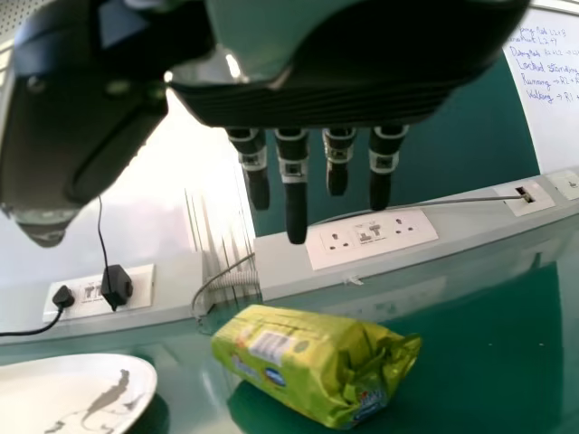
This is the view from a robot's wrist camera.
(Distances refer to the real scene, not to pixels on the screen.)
**Determine the distance from the spot at pixel (536,196) to the spot at pixel (441,273).**
~0.322 meters

**How far is the spot at pixel (536,196) from me, looking through this camera?**
~0.586 meters

**How far apart are the spot at pixel (242,321) and the spot at pixel (488,147) in real space, point to point?**
~0.655 meters

**Estimate the camera's range to the spot at pixel (482,244).**
~0.543 meters

**How far into the scene is the spot at pixel (441,273), counting from the camera?**
~0.447 meters

**Would you say the spot at pixel (488,147) lies more than 1.2 meters from where the camera is?**
no

**If you measured from the camera, would the spot at pixel (536,182) or the spot at pixel (242,321) be closer?**
the spot at pixel (242,321)

**Depth estimate for the spot at pixel (42,278), please.**
~0.578 meters

